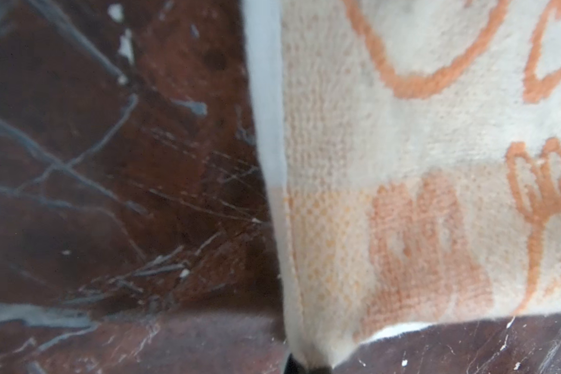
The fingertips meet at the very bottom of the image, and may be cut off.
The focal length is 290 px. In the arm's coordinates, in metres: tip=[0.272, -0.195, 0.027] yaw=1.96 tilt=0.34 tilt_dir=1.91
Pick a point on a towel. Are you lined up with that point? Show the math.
Towel: pixel (435, 169)
Spot straight below the gripper: (289, 321)
Gap right in the image ≈ 0.044 m
Gap up in the image ≈ 0.057 m
Image right, in the arm's axes = (cos(yaw), sin(yaw)) = (cos(1.96), sin(1.96)) = (-0.379, 0.925)
Image up, in the arm's axes = (-sin(yaw), cos(yaw)) = (-0.925, -0.379)
Move = gap right × image right + gap up × image up = 0.044 × (-0.379, 0.925) + 0.057 × (-0.925, -0.379) = (-0.069, 0.019) m
Goal = tip + move = (0.272, -0.195) + (-0.069, 0.019) = (0.203, -0.176) m
Length of the move = √((-0.069)² + 0.019²) = 0.072 m
Lined up (within 0.02 m)? 0.072 ≥ 0.02, so no
